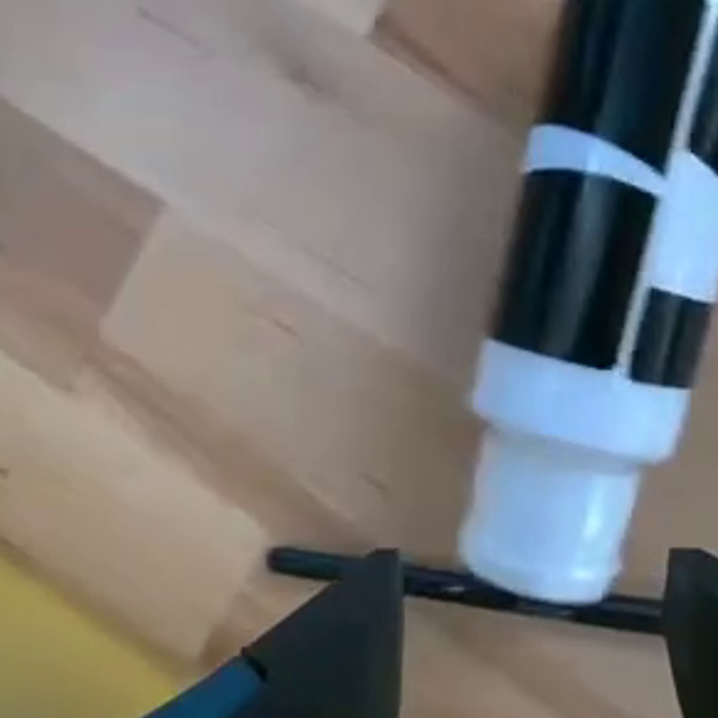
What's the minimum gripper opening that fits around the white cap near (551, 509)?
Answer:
2.5 centimeters
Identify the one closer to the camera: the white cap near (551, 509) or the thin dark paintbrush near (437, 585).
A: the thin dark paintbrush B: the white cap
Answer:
B
